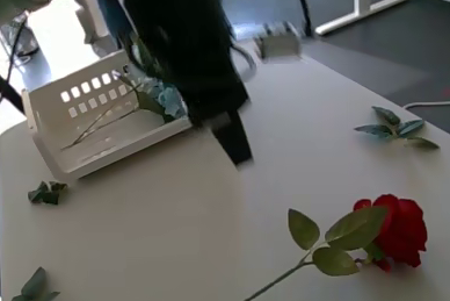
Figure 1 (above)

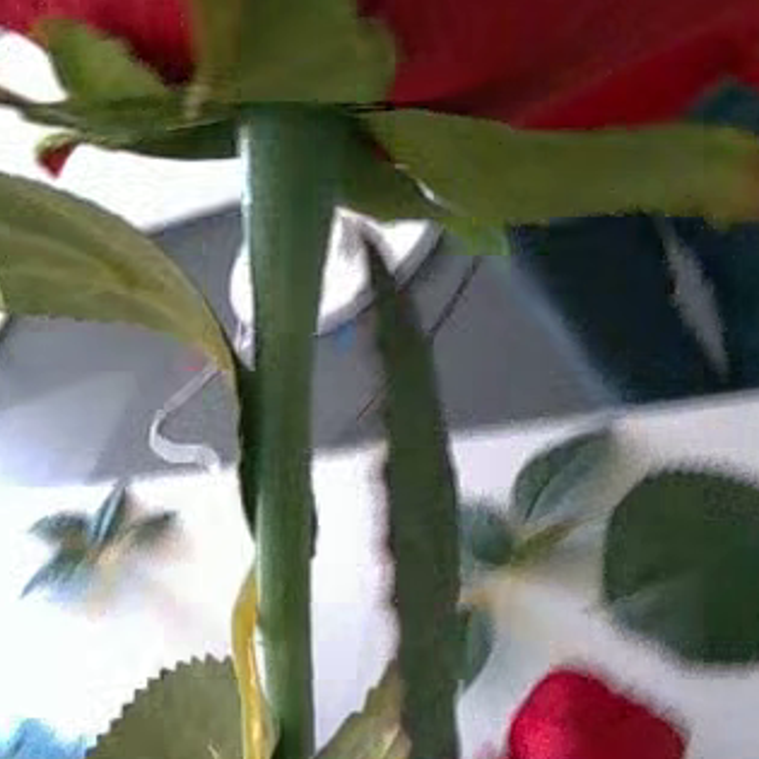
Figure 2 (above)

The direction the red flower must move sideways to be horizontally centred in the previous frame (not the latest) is left.
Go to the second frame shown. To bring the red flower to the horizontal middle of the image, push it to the left.
